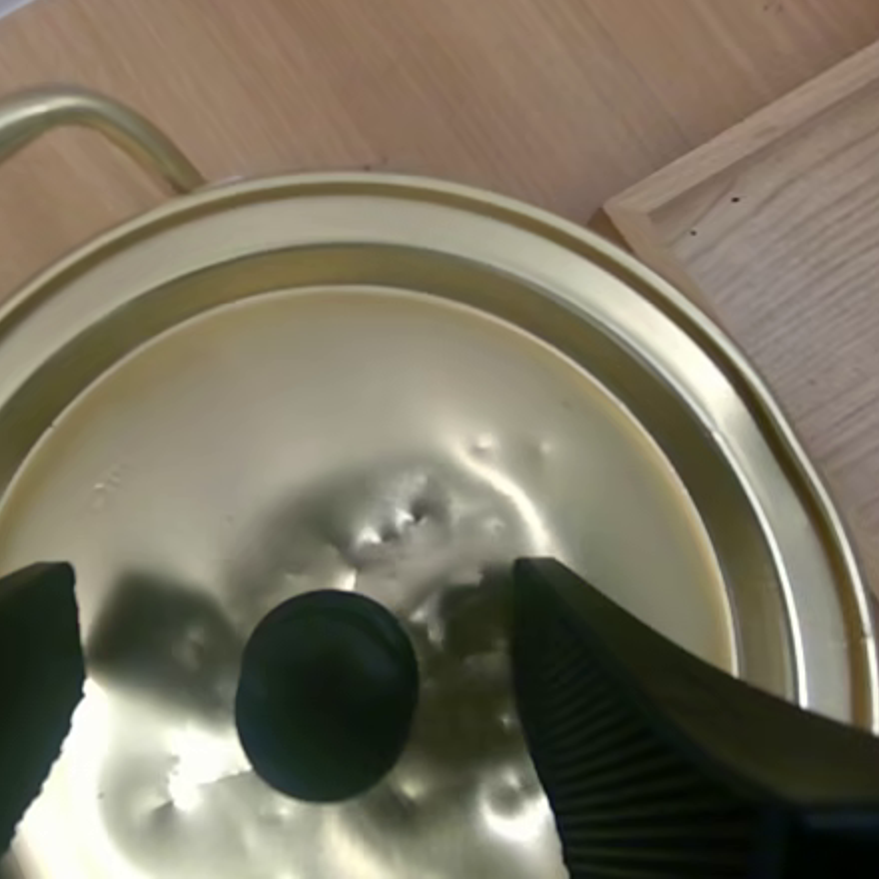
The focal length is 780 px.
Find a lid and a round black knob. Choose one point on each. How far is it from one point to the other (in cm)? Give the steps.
Lid: at (384, 388), depth ≈ 13.7 cm
Round black knob: at (326, 700), depth ≈ 10.0 cm
Gap in the image plane ≈ 4.1 cm
Depth gap = 13.7 − 10.0 = 3.7 cm
Distance = √(gap in the image plane² + depth gap²) = √(4.1² + 3.7²) = 5.5 cm
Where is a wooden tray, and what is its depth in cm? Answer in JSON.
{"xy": [832, 228], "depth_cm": 20.5}
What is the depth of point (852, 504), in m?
0.193
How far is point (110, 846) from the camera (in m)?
0.123
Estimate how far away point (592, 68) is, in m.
0.224
